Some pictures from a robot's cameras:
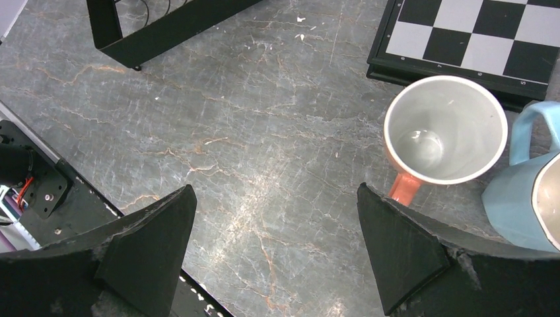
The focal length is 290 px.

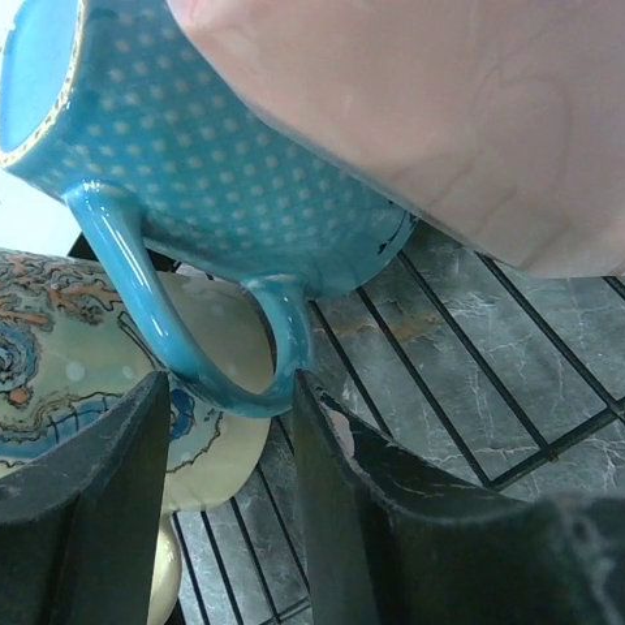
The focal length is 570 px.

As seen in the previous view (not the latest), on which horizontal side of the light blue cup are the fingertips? left
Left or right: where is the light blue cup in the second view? left
